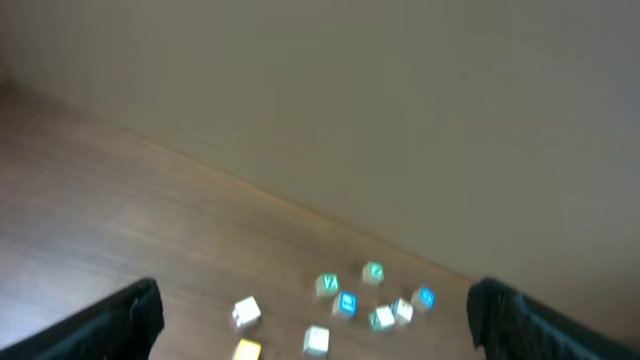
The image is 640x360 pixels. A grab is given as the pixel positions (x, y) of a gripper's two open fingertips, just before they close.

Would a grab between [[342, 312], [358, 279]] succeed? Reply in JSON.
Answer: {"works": false, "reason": "finger_hits_object"}

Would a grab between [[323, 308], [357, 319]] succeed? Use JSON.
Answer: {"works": true}

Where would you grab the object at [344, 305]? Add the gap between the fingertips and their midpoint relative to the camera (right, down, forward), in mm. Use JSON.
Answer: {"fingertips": [[333, 328], [349, 290]], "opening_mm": 78, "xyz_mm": [38, 223, 565]}

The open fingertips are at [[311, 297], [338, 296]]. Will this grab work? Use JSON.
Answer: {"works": false, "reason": "blocked"}

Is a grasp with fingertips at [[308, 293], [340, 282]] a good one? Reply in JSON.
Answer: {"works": true}

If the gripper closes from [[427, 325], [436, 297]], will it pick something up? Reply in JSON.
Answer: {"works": false, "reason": "slips"}

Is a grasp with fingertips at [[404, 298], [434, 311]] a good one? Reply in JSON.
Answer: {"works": true}

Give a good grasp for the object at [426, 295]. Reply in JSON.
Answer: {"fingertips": [[411, 289], [428, 315]]}

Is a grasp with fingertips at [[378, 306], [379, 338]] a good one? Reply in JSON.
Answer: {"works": true}

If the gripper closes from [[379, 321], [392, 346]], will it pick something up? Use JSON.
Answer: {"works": false, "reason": "finger_hits_object"}

